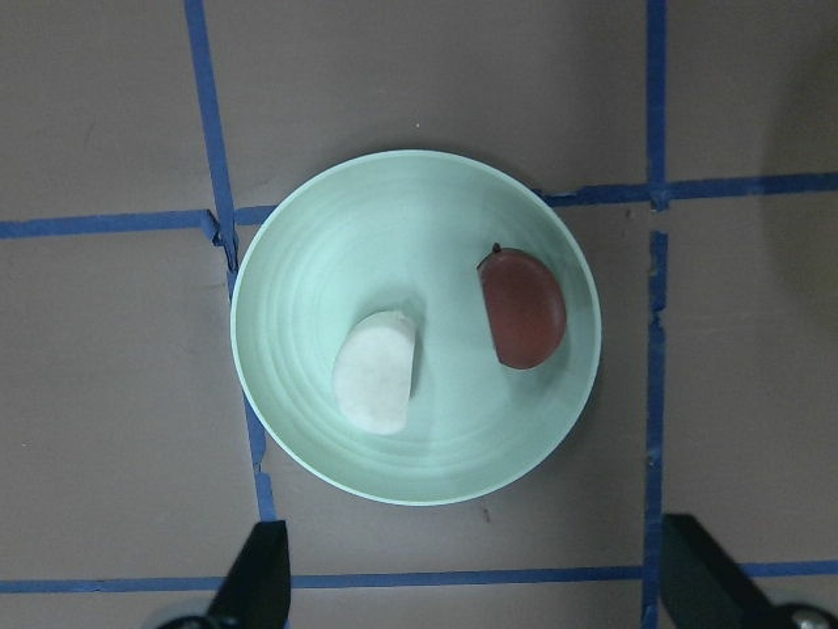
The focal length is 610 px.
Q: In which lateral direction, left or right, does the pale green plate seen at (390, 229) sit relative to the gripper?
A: Left.
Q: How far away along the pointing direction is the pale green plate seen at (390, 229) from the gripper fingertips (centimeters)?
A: 18.9 centimeters.
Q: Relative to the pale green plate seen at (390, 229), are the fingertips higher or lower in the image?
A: Lower.
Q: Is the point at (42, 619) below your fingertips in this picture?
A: Yes.
